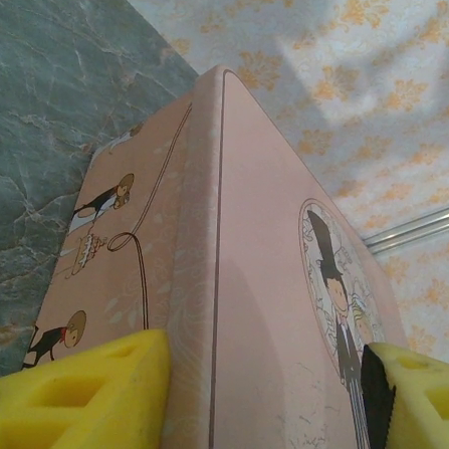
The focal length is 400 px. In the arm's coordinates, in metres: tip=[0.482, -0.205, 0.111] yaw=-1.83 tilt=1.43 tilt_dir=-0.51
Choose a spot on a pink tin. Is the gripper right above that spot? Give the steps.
Pink tin: at (256, 279)
Going straight down, the gripper lands at: (239, 373)
Error right in the image ≈ 0.005 m
Error up in the image ≈ 0.032 m
Image right, in the arm's axes = (cos(yaw), sin(yaw)) = (cos(-1.83), sin(-1.83)) = (-0.256, -0.967)
Image up, in the arm's axes = (-sin(yaw), cos(yaw)) = (0.967, -0.256)
Move = error right × image right + error up × image up = 0.005 × (-0.256, -0.967) + 0.032 × (0.967, -0.256) = (0.030, -0.013) m
Goal = tip + move = (0.482, -0.205) + (0.030, -0.013) = (0.512, -0.218) m
Distance to move = √(0.030² + (-0.013)²) = 0.033 m
Lined up (within 0.02 m)? 0.033 ≥ 0.02, so no
